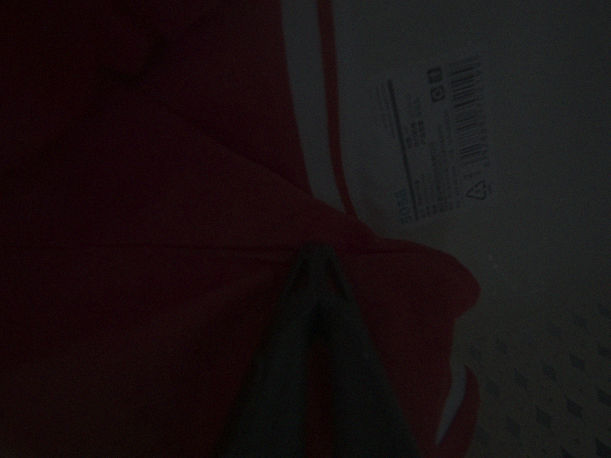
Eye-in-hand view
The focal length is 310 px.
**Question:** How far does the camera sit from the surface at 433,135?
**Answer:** Around 4.9 inches.

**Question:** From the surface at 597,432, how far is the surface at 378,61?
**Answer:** Around 6.0 inches.

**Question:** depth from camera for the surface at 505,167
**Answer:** Around 5.2 inches.

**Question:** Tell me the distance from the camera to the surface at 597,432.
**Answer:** Around 3.8 inches.

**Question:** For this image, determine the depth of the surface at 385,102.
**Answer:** Around 4.6 inches.

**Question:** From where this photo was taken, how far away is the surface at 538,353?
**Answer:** Around 4.9 inches.

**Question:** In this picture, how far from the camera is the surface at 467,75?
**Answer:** Around 4.5 inches.

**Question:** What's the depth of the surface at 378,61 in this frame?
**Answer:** Around 4.4 inches.

